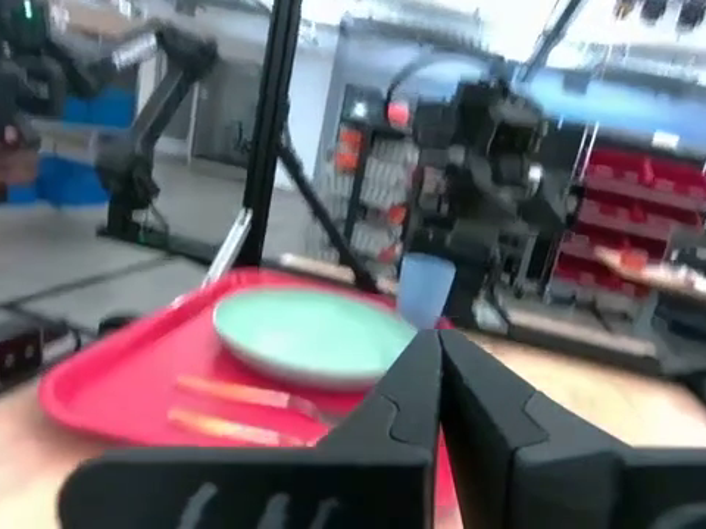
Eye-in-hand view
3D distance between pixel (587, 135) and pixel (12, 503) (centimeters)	447
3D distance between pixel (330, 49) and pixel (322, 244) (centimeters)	240
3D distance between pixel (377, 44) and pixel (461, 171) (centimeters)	409
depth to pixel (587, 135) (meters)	3.97
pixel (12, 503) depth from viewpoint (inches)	12
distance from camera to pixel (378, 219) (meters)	2.83
